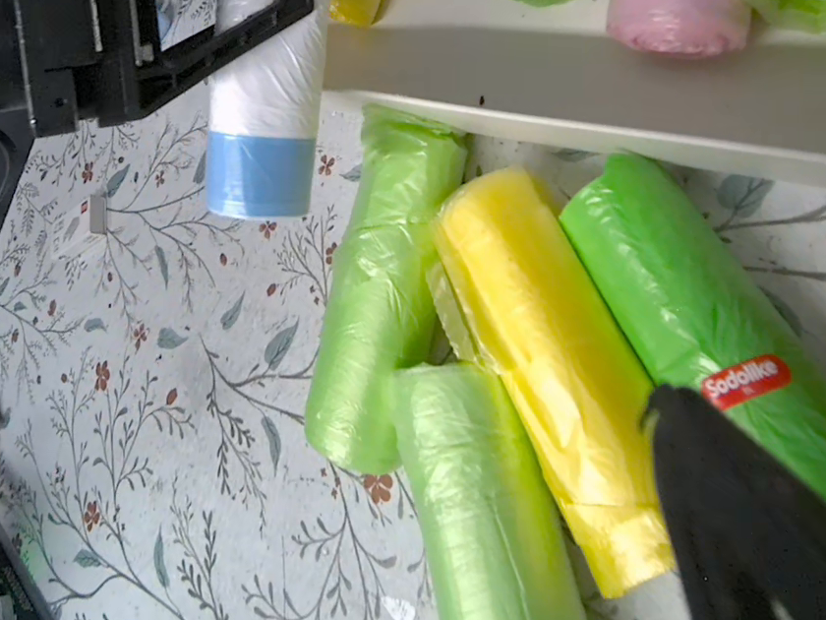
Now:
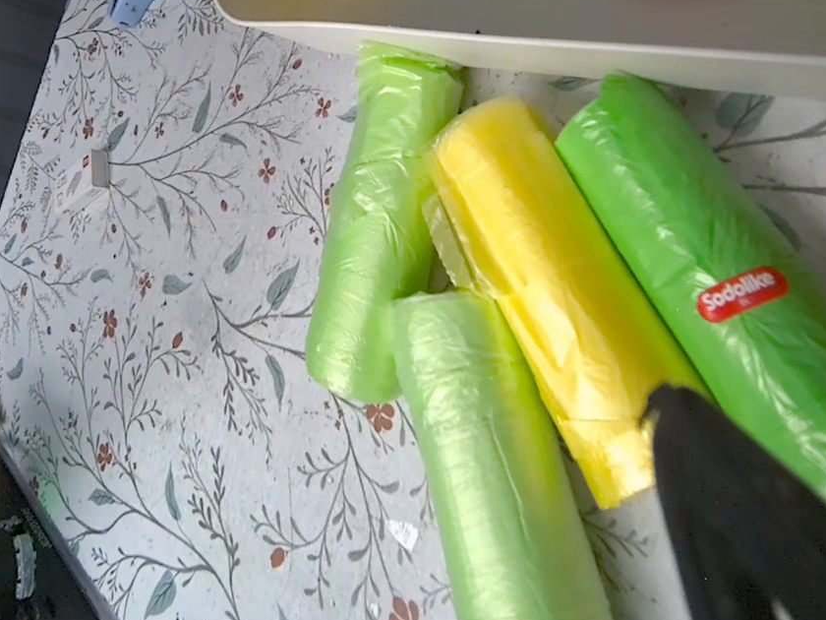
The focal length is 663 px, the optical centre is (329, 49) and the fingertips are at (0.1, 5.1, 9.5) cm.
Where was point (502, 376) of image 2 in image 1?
[505, 454]
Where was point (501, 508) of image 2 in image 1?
[502, 592]
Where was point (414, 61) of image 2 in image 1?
[419, 127]
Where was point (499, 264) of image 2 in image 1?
[502, 338]
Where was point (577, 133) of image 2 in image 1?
[582, 209]
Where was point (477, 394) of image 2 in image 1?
[479, 471]
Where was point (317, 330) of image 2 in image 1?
[317, 396]
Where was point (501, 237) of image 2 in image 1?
[505, 311]
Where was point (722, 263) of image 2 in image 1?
[725, 349]
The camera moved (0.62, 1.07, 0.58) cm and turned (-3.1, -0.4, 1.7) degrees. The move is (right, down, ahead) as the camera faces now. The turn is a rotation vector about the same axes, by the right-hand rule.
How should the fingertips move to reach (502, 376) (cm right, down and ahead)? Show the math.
Match in image 1: (505, 454)
Lens distortion: small, but non-square pixels can throw off triangulation
Estimated depth ≈ 24.0 cm
Right of the camera ≈ 6.3 cm
Down from the camera ≈ 11.1 cm
From the fingertips = (right, down, depth) - fingertips = (6.3, 11.1, 24.0) - (0.1, 5.1, 9.5) = (6.2, 6.0, 14.5) cm
Is that point where the fingertips would close? no
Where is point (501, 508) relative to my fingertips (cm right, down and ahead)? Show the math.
Match in image 1: (502, 592)
Lens distortion: small, but non-square pixels can throw off triangulation
Estimated depth ≈ 22.2 cm
Right of the camera ≈ 5.8 cm
Down from the camera ≈ 14.4 cm
From the fingertips = (right, down, depth) - fingertips = (5.8, 14.4, 22.2) - (0.1, 5.1, 9.5) = (5.7, 9.3, 12.7) cm
Is that point where the fingertips would close? no
